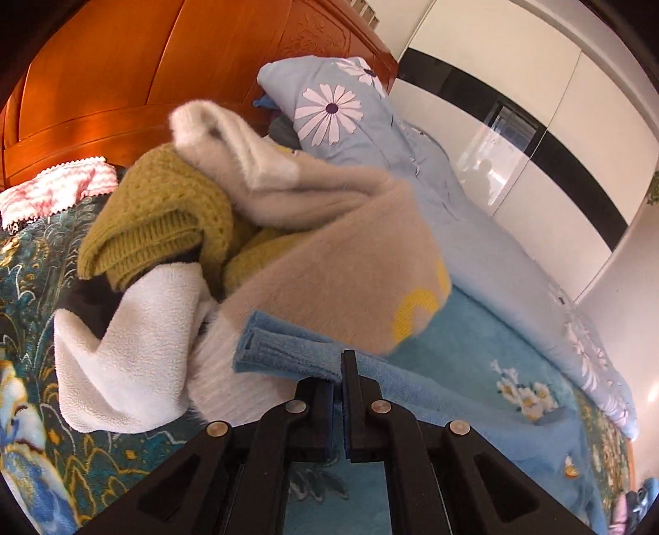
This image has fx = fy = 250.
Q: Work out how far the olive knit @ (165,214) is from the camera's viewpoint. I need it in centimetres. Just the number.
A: 13.0
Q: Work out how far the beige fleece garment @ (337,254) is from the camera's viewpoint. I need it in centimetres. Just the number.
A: 16.2
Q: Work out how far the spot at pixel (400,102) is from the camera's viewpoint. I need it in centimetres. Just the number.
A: 130.5
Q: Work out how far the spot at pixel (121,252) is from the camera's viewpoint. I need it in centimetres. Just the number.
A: 12.7
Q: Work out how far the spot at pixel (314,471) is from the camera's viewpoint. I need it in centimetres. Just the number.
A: 15.4
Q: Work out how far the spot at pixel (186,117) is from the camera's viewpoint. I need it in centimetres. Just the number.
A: 13.7
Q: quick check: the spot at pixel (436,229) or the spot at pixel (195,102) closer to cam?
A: spot at pixel (195,102)
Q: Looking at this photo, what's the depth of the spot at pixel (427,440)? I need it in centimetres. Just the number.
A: 6.7
